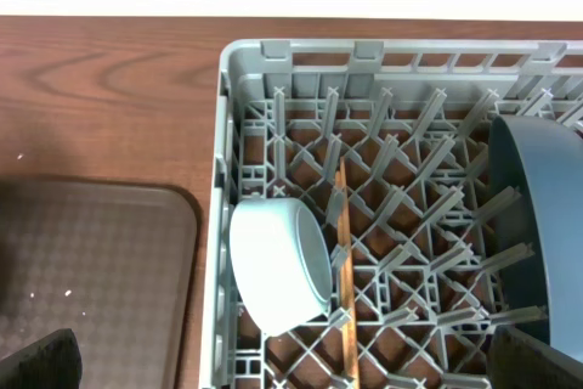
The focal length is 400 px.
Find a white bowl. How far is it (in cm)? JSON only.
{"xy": [279, 255], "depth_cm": 29.4}
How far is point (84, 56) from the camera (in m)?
0.512
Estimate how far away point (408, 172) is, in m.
0.443
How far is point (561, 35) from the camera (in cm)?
52.9
